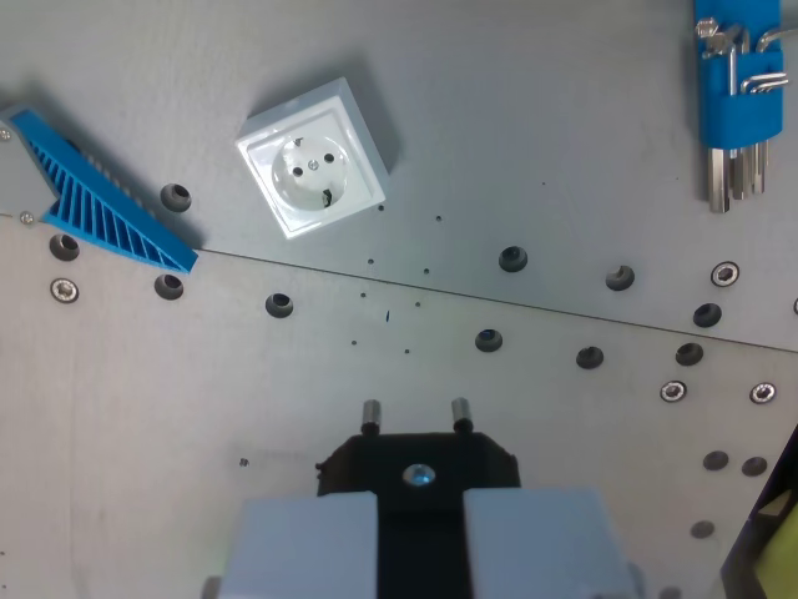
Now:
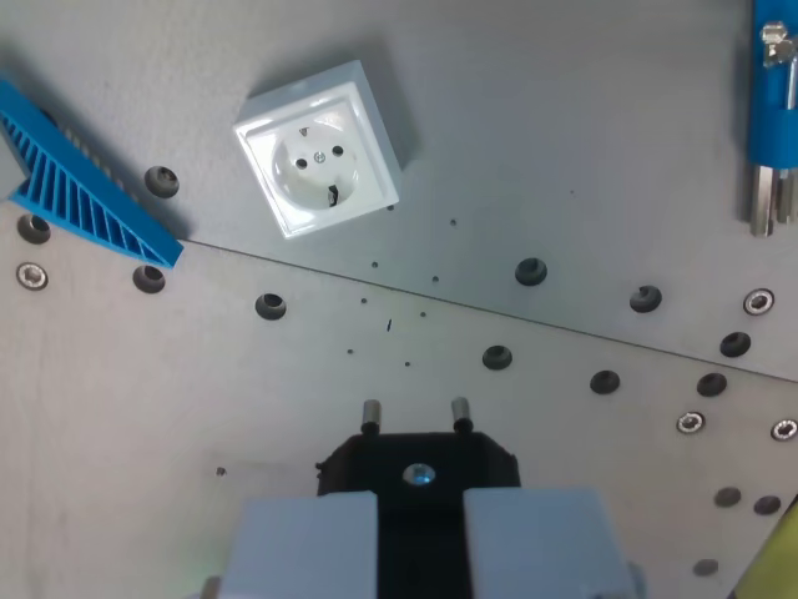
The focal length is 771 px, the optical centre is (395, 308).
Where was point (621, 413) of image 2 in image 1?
[608, 386]
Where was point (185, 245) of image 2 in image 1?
[199, 253]
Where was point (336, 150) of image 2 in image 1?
[327, 157]
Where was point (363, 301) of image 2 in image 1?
[362, 295]
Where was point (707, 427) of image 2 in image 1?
[689, 394]
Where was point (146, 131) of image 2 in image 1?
[159, 153]
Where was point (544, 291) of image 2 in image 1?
[526, 276]
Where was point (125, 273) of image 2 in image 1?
[147, 283]
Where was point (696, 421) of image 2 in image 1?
[678, 389]
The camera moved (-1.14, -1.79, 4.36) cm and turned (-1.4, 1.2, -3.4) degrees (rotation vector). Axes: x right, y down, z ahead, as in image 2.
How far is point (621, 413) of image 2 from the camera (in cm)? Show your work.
In image 1: (608, 386)
Lens distortion: small
Without the rotation = (608, 386) rotated by (1.4, -1.2, 3.4) degrees = (586, 379)
Shift in x = 586 - 621 = -35 px
Pixels from centre = 586 - 395 = 191 px
Depth = (focal length * move right - pixels from centre * move ahead) / shift = (771 * (-1.14) - 191 * 4.36) / (-35) = (-878.94 - 832.76) / (-35) = -1711.7 / (-35) = 48.9 cm
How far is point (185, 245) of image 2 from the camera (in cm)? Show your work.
In image 1: (199, 253)
Lens distortion: small
Without the rotation = (199, 253) rotated by (1.4, -1.2, 3.4) degrees = (185, 222)
Shift in y = 222 - 245 = -23 px
Pixels from centre = 222 - 308 = -86 px
Depth = (focal length * move down - pixels from centre * move ahead) / shift = (771 * (-1.79) - (-86) * 4.36) / (-23) = (-1380.09 - (-374.96)) / (-23) = -1005.13 / (-23) = 43.7 cm
